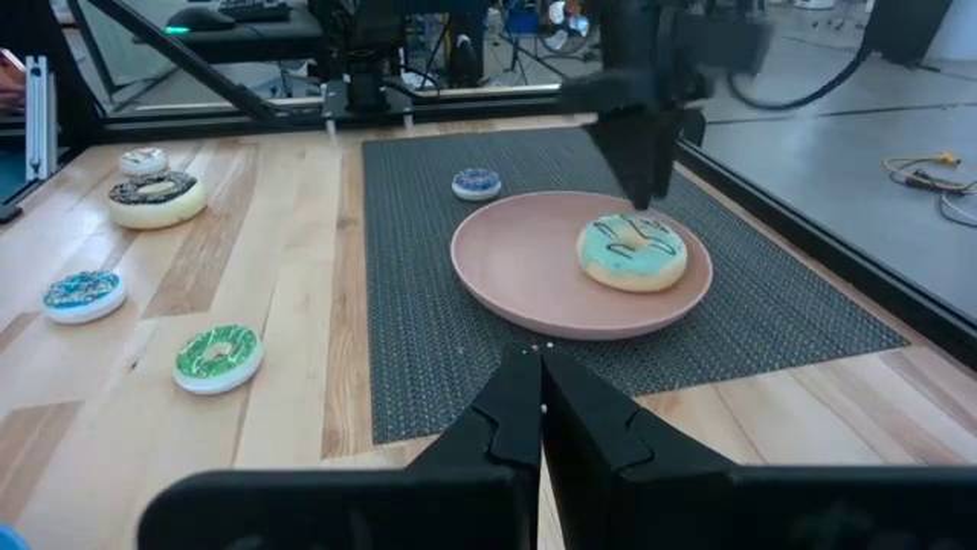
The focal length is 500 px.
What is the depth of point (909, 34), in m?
3.571
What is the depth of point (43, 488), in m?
0.245
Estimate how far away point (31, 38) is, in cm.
56.6
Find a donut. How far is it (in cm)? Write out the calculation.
Location: (634, 251)
Opposite edges: (577, 252), (687, 252)
Size in the image = 687 - 577 = 110 px
Physical size ~ 8.0 cm
Distance from the camera = focal length * physical size / size in the image = 500 * 8.0 / 110 = 36.4 cm
